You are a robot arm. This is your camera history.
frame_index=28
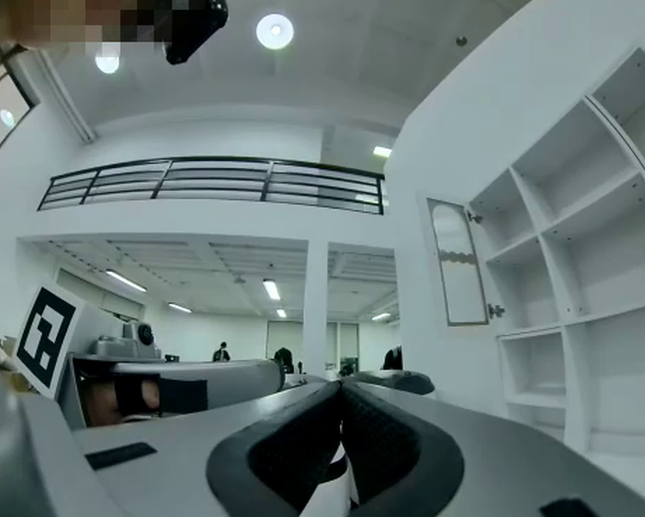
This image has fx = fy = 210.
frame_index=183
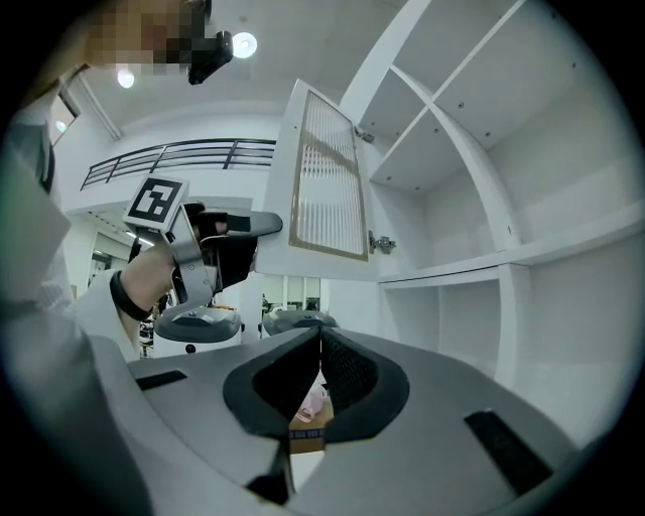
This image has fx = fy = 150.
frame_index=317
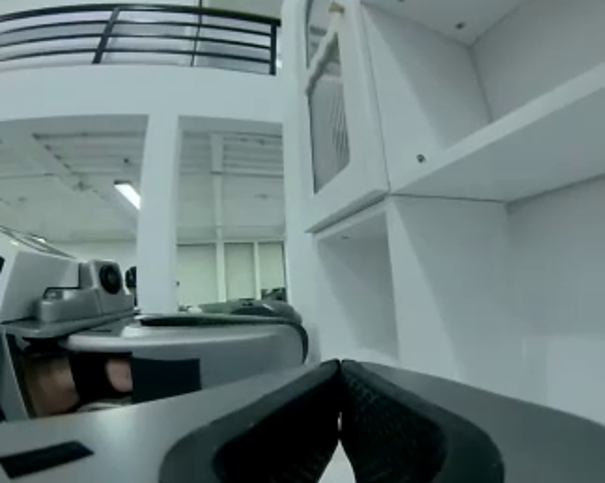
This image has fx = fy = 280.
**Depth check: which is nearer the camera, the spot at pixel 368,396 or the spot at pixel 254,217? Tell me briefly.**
The spot at pixel 368,396 is closer to the camera.

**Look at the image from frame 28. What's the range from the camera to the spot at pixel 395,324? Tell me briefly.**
The depth is 4.98 meters.

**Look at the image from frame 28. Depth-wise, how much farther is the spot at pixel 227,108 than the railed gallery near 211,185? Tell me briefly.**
It's 0.56 meters farther away.

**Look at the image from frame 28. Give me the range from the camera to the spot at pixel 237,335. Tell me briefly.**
5.35 meters.

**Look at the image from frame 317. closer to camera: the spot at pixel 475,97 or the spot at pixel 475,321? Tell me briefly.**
The spot at pixel 475,321 sits closer.

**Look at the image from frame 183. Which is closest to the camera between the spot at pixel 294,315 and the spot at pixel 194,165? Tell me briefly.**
It looks like the spot at pixel 294,315 is nearer.

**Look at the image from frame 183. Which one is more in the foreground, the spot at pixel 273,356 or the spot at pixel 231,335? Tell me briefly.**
The spot at pixel 273,356.

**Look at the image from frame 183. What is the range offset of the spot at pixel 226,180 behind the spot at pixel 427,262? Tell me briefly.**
1.29 meters, approximately.

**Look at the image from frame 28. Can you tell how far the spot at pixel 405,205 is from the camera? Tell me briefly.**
Roughly 2.13 meters.

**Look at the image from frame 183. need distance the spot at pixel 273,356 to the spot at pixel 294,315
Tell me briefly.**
0.95 meters

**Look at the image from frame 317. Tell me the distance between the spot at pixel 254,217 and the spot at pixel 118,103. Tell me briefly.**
Approximately 2.64 meters.

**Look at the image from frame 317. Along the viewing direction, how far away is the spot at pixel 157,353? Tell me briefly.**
Maybe 0.10 meters.

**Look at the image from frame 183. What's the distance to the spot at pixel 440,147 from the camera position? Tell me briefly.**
It's about 0.28 meters away.

